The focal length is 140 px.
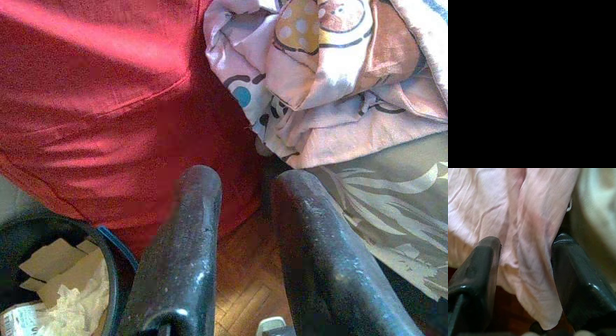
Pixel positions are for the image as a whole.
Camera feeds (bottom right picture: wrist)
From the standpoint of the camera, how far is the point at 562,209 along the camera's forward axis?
8.1 cm

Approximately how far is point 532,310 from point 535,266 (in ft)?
0.13

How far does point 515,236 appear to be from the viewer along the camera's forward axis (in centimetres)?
10.0

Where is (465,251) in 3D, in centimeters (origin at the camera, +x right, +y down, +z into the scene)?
(-7.5, 0.0, 15.1)

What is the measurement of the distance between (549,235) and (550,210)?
14 millimetres

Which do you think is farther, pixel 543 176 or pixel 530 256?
pixel 530 256

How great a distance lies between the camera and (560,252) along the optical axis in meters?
0.08

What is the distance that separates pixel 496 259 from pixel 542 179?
0.05 meters

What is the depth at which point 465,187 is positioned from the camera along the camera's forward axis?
0.409ft

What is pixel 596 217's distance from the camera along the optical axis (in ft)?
0.24

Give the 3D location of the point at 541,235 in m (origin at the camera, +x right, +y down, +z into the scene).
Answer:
(0.005, -0.009, 0.078)

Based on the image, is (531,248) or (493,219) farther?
(493,219)

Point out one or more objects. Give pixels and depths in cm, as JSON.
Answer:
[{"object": "pink cloth", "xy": [533, 273], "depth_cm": 10.6}]

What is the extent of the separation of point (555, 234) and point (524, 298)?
59mm

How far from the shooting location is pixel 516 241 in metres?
0.10

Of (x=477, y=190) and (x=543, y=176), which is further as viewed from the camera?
(x=477, y=190)

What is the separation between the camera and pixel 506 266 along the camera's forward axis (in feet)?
0.36

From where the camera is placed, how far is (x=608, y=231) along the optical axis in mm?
75
